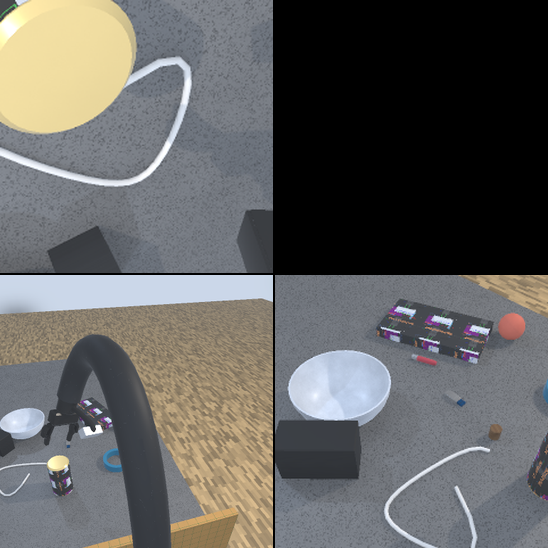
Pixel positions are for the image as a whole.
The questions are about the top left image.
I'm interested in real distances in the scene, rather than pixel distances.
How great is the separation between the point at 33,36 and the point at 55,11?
12mm

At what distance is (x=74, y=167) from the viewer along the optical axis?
0.40m

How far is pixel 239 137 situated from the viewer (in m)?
0.48

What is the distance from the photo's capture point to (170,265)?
0.60 meters

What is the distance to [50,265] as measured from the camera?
0.48 metres

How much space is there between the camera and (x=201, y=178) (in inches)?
19.80

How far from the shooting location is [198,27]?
36.3 cm

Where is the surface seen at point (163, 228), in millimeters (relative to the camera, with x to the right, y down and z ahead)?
(29, 103, 535)

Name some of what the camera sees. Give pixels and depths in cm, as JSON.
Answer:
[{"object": "can", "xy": [32, 20], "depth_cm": 15.7}]

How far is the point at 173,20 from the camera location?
347 mm

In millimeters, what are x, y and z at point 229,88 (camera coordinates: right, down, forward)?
(82, -43, 427)

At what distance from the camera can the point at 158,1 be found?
32.9 centimetres
